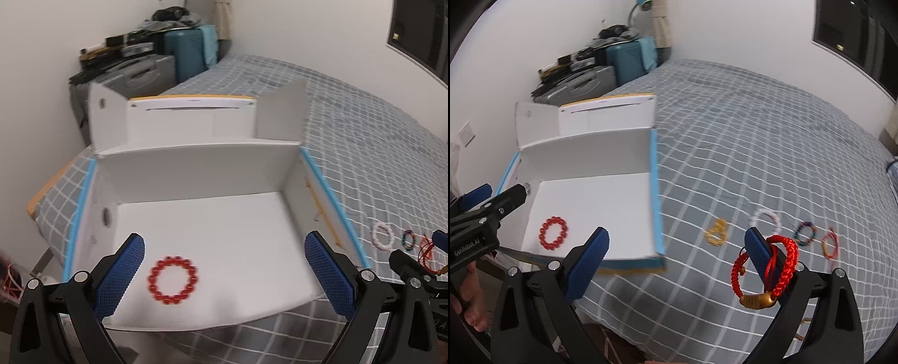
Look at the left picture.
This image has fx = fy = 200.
Relative to the camera, the open white box at column 199, row 162 sits at a depth of 308 mm.
Looking at the spot at pixel column 338, row 229 and the spot at pixel column 94, row 51, what sits nearer the lens is the spot at pixel column 338, row 229.
The photo places the spot at pixel column 278, row 246 at a depth of 315 mm.
Of the spot at pixel column 115, row 126 and the spot at pixel column 242, row 14, the shallower in depth is the spot at pixel column 115, row 126.
The spot at pixel column 350, row 159 is at a depth of 525 mm.
The spot at pixel column 336, row 269 appears at a camera distance of 72 mm.
The Euclidean distance from the open white box at column 199, row 162 to the spot at pixel column 350, row 159 measures 484 mm.
